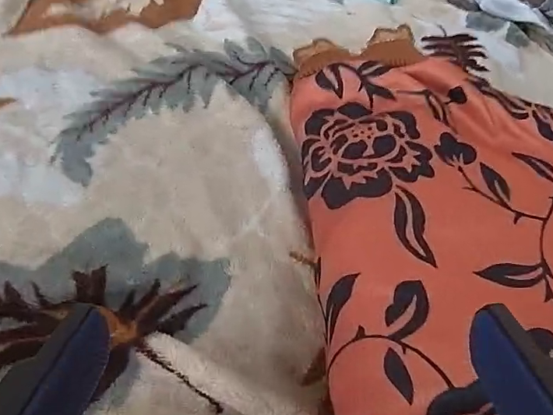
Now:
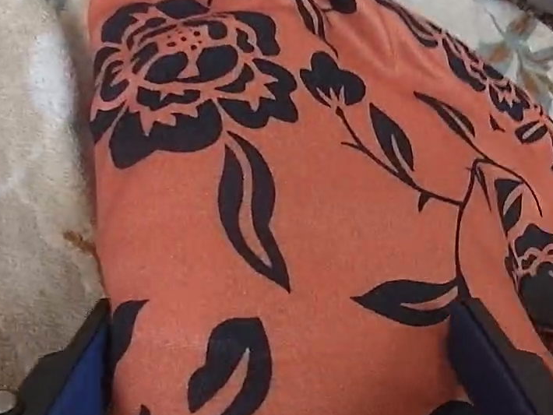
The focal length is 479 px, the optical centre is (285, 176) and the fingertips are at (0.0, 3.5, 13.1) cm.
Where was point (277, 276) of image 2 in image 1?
[429, 260]
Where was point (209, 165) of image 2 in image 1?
[387, 204]
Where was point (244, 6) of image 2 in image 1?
[394, 107]
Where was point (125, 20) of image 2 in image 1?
[320, 121]
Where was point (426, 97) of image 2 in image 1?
[518, 154]
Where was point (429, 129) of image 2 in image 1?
[521, 174]
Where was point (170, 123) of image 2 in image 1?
[362, 182]
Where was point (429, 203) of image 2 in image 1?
[521, 219]
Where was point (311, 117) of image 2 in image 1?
[442, 173]
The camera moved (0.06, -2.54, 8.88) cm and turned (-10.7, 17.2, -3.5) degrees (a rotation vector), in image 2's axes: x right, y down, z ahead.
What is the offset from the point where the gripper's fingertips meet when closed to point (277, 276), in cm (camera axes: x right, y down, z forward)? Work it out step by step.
In image 1: (429, 260)
Lens distortion: small
Corrected for the turn = (429, 260) rotated by (10.7, -17.2, 3.5) degrees = (277, 171)
Disparity in y = 171 - 276 = -105 px
Pixels from centre = 171 - 176 = -5 px
Depth = (focal length × move down - pixels from centre × move ahead) / disparity = (479 × (-2.54) - (-5) × 8.88) / (-105) = (-1216.66 - (-44.4)) / (-105) = -1172.26 / (-105) = 11.2 cm
Right of the camera = (x - centre x) × depth / focal length = (277 - 285) × 11.2 / 479 = -0.2 cm
Down from the camera = (y - centre y) × depth / focal length = (276 - 176) × 11.2 / 479 = 2.3 cm
From the fingertips = (right, down, depth) - fingertips = (-0.2, 2.3, 11.2) - (0.0, 3.5, 13.1) = (-0.2, -1.2, -1.9) cm
Between the fingers? maybe
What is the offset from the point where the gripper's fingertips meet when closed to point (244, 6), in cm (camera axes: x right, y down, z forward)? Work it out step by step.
In image 1: (394, 107)
Lens distortion: too large to triangulate
Estimated depth ≈ 14.8 cm
Right of the camera ≈ -1.4 cm
Down from the camera ≈ -5.5 cm
From the fingertips = (right, down, depth) - fingertips = (-1.4, -5.5, 14.8) - (0.0, 3.5, 13.1) = (-1.4, -9.0, 1.7) cm
Between the fingers? no
